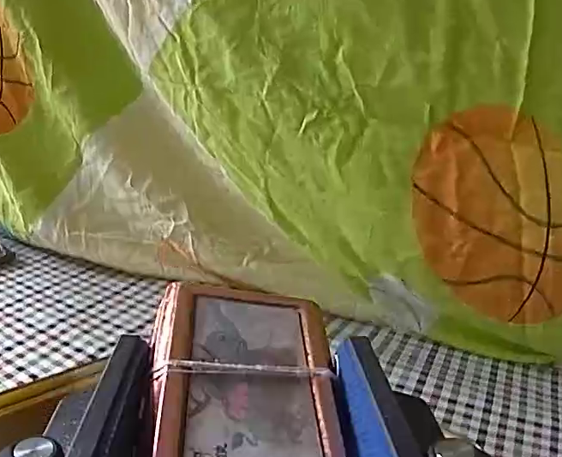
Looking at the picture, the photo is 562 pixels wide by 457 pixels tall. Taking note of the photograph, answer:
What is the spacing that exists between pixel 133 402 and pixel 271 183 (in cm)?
34.1

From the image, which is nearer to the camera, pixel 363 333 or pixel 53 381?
pixel 53 381

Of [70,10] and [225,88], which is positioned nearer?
[225,88]

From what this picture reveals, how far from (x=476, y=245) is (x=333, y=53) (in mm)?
177

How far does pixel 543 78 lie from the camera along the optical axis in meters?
0.327

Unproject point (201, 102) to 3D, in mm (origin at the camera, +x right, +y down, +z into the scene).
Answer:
(-65, -104, 423)

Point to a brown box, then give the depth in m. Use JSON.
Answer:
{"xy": [248, 436], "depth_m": 0.094}

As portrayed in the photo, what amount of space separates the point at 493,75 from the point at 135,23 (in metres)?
0.296

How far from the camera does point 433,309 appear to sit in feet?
1.367

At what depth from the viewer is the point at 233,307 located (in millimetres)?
128

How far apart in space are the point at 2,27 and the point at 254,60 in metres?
0.287

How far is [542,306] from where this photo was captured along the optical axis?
370mm

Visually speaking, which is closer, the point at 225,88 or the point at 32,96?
the point at 225,88

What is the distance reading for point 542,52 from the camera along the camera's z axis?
0.322 m

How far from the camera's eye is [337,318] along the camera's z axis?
474 millimetres

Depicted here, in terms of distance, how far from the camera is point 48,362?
352 millimetres

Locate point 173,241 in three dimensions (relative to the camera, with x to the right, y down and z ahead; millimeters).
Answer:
(-101, 12, 487)

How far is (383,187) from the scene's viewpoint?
387 millimetres
